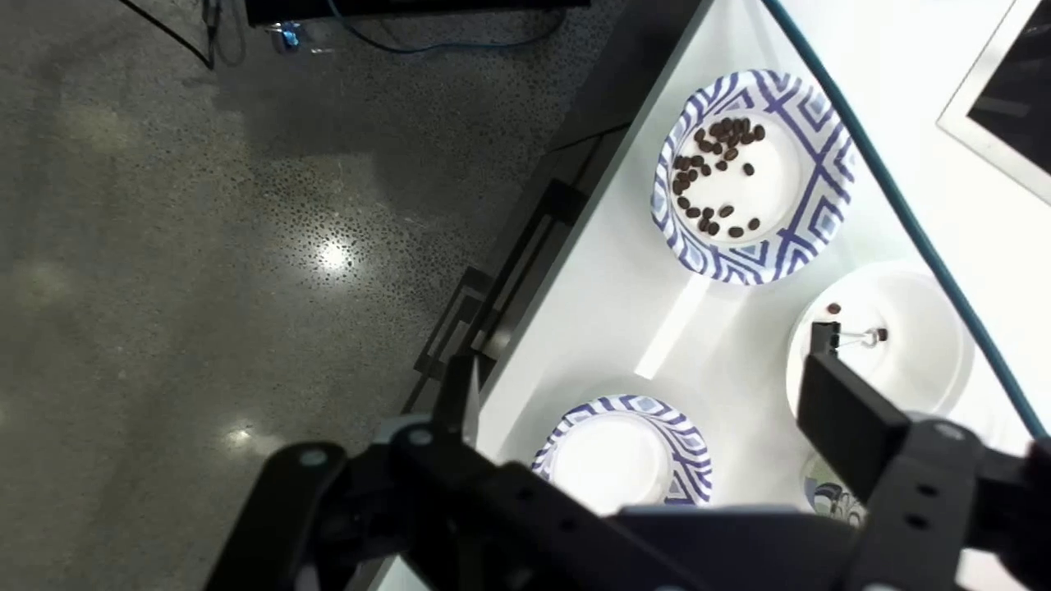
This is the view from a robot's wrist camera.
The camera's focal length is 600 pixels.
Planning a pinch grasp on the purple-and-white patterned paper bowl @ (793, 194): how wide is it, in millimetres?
about 146 mm

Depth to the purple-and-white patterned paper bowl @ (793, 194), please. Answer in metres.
about 0.466 m

